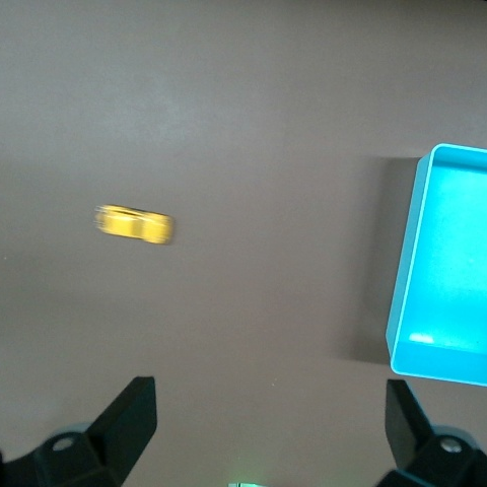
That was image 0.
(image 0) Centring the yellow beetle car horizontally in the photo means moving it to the right.
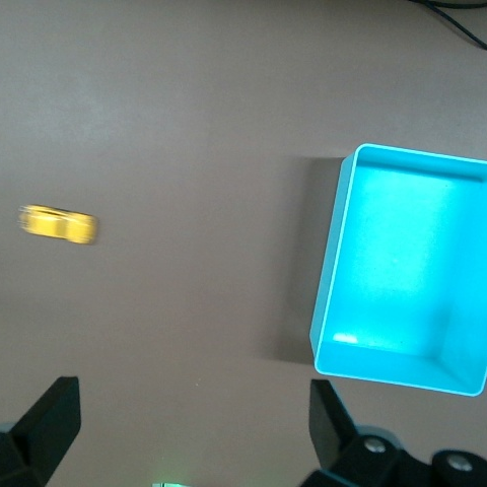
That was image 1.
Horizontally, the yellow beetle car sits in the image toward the left.
